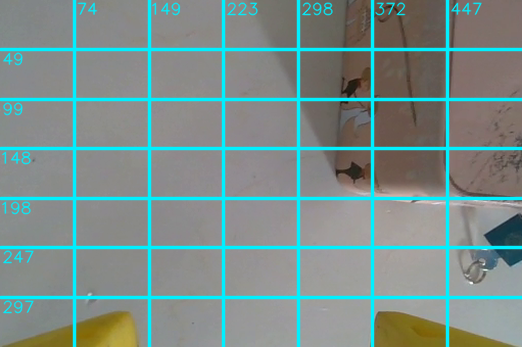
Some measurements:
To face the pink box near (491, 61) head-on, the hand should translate 9 centimetres right and 5 centimetres up.
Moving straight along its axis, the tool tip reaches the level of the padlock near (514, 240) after 14 centimetres.
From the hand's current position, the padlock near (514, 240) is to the right.
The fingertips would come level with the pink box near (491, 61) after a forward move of 9 centimetres.
